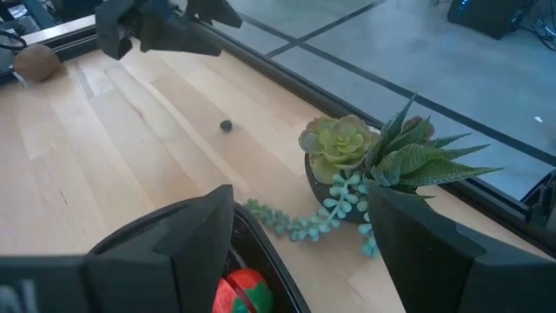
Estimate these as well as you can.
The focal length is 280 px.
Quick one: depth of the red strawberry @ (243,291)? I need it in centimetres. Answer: About 19.9 cm.
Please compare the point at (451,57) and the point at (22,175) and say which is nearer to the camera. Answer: The point at (22,175).
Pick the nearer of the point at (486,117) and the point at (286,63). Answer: The point at (486,117).
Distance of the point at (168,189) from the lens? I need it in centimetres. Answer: About 31.6 cm.
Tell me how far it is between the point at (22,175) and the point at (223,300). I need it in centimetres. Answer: About 32.2 cm.
